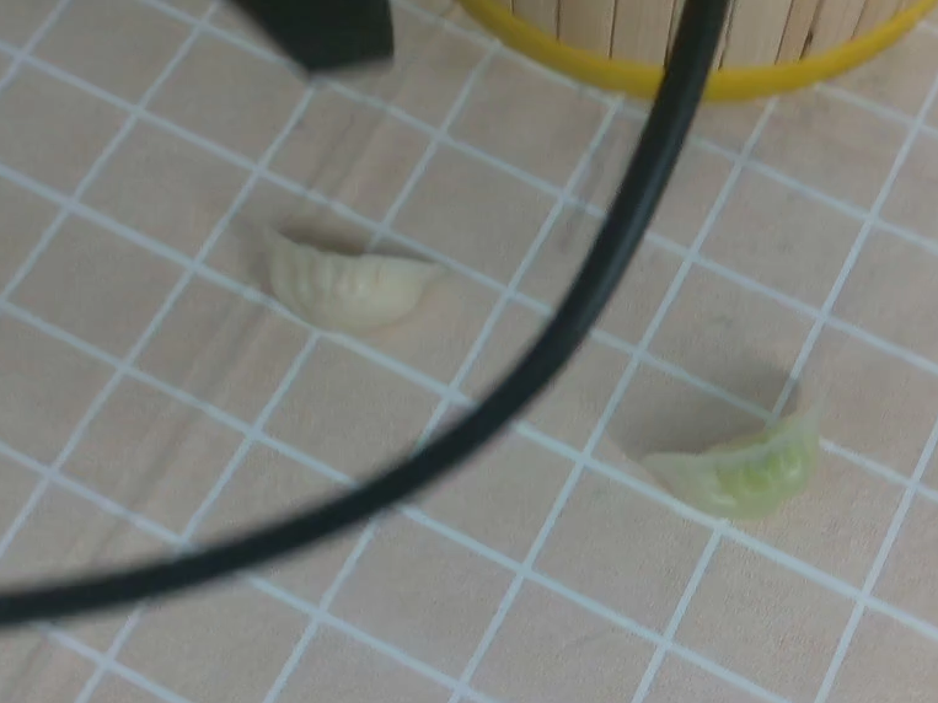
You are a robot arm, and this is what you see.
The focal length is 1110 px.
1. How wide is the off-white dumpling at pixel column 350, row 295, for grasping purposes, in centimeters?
The off-white dumpling at pixel column 350, row 295: about 2.7 cm.
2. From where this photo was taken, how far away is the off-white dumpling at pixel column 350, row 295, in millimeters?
376 mm.
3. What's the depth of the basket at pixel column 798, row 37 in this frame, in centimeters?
About 37.6 cm from the camera.
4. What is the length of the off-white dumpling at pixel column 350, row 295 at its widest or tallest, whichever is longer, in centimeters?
close to 5.1 cm
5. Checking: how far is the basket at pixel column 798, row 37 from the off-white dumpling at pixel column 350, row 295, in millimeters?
About 174 mm, straight-line.
